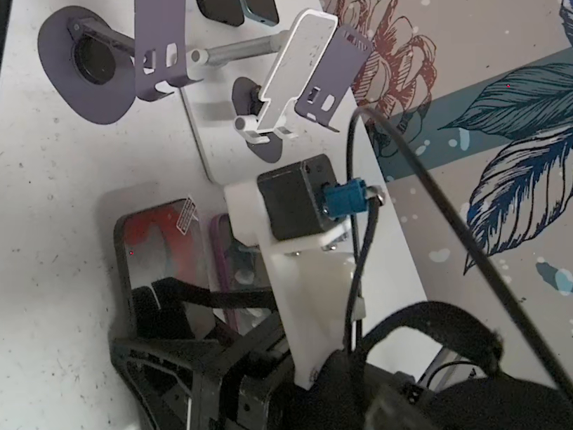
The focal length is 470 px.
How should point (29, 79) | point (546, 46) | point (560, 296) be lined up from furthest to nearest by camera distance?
point (560, 296) → point (546, 46) → point (29, 79)

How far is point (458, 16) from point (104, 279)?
0.638m

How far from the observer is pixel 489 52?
2.369 ft

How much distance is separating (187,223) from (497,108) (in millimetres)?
538

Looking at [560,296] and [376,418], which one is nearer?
[376,418]

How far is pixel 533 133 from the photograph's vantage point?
0.720 metres

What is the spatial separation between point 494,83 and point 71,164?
24.28 inches

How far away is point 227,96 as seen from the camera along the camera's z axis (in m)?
0.446

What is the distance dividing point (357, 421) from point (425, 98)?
61.4 cm

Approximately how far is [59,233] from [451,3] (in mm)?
658

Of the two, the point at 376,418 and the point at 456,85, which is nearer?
the point at 376,418

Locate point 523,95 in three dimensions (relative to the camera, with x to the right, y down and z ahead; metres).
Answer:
(0.286, -0.151, 0.717)

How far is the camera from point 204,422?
0.729 feet

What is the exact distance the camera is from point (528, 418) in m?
0.162

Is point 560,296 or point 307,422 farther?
point 560,296

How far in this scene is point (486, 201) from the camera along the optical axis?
2.489 ft

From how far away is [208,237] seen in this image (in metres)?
0.373

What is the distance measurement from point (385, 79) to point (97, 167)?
1.931 ft

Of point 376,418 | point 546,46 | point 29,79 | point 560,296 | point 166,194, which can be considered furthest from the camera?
point 560,296

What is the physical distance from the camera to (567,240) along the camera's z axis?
72.8cm

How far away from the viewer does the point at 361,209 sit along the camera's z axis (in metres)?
0.225

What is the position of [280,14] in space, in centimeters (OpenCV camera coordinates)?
(-0.8, -23.7, 60.1)

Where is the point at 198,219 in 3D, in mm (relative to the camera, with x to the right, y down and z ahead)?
(-66, 3, 353)
